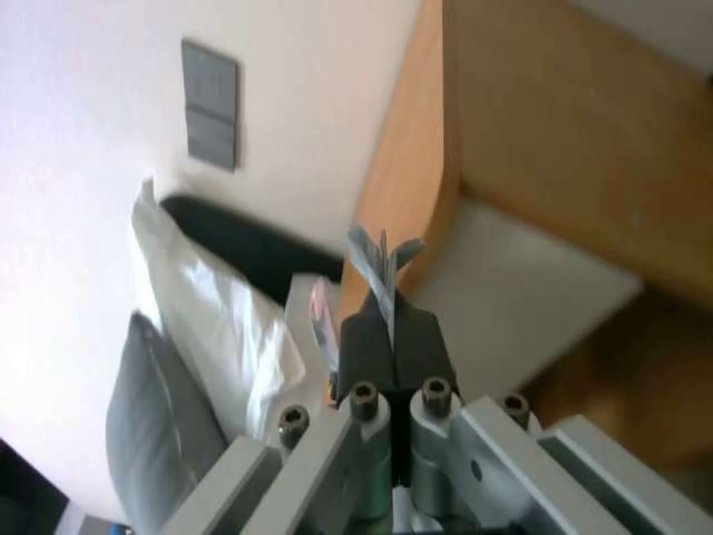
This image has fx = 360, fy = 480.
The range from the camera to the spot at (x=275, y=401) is 0.617 meters.
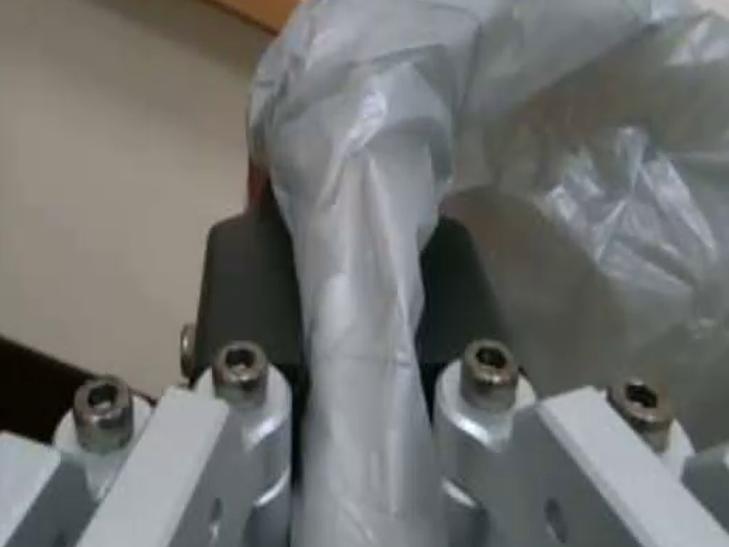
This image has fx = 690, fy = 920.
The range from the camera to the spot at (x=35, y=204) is 0.283 meters.
